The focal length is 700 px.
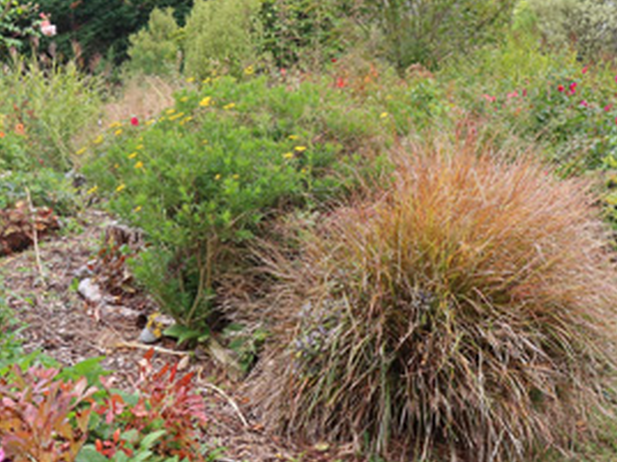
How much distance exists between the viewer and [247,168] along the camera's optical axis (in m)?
3.03

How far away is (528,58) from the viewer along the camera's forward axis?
750cm

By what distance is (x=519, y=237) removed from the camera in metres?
2.66

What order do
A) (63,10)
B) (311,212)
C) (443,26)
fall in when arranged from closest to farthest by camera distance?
(311,212) < (443,26) < (63,10)

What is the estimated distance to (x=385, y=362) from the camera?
2.47 meters

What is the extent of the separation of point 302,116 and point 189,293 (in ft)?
3.84

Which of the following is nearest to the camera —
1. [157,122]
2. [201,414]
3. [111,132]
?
[201,414]

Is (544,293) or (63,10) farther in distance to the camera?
(63,10)

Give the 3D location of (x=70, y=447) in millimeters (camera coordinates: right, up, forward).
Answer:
(-565, -513, 1674)

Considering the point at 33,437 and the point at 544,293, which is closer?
the point at 33,437

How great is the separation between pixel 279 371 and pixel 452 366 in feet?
2.21

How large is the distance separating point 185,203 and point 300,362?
83 cm

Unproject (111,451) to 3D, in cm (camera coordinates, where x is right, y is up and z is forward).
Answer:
(-52, -59, 188)

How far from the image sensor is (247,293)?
3138mm

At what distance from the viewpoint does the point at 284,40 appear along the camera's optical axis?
34.5 ft

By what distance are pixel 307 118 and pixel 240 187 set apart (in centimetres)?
92

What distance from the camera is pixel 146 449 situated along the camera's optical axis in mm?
1897

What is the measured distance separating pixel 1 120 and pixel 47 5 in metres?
11.9

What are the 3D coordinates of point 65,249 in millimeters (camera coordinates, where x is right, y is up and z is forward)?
(-1389, -105, 4042)

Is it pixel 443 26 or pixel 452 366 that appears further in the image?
pixel 443 26

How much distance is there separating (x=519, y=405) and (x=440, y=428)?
0.32 m

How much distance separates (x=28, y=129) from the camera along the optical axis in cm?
578

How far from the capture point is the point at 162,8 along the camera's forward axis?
744 inches
